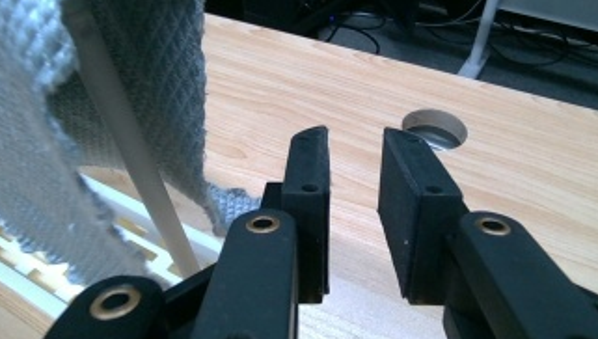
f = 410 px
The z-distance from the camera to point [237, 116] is 0.327 metres.
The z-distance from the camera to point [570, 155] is 0.279 metres.
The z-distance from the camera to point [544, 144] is 0.289 metres.
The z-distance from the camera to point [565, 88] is 1.383 metres.
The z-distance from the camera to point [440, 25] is 1.705 metres.
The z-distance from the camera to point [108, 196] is 0.239 metres.
